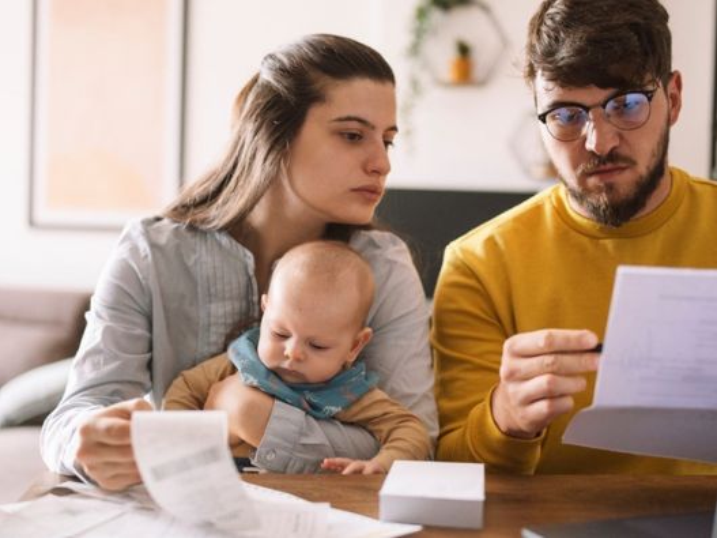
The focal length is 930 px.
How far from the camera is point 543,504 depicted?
39.6 inches

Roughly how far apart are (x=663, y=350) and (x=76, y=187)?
3648 mm

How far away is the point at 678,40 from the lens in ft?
10.8

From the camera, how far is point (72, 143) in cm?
409

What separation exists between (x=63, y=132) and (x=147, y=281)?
116 inches

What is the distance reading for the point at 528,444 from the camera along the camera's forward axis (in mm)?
1207

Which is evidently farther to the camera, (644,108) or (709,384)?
(644,108)

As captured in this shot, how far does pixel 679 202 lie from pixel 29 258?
3365mm

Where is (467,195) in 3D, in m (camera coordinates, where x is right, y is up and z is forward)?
(0.34, 0.23, 2.85)

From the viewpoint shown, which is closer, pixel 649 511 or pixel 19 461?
pixel 649 511

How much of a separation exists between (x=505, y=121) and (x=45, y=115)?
6.63ft

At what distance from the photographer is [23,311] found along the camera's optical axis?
12.4 ft

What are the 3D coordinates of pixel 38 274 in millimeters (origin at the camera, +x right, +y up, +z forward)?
(-1423, -24, 4209)

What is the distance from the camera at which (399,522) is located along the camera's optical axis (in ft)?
3.08

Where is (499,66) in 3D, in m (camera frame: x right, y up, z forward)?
(0.53, 0.76, 3.46)

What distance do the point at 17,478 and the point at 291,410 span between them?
4.80ft

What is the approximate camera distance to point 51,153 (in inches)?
162

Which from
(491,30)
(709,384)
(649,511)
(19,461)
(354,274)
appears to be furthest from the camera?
(491,30)

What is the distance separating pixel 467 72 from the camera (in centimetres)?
343

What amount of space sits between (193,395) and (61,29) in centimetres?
310

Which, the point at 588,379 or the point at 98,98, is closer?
the point at 588,379

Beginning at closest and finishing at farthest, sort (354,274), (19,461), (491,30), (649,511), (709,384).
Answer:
(709,384)
(649,511)
(354,274)
(19,461)
(491,30)

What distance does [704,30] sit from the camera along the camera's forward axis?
10.7 feet
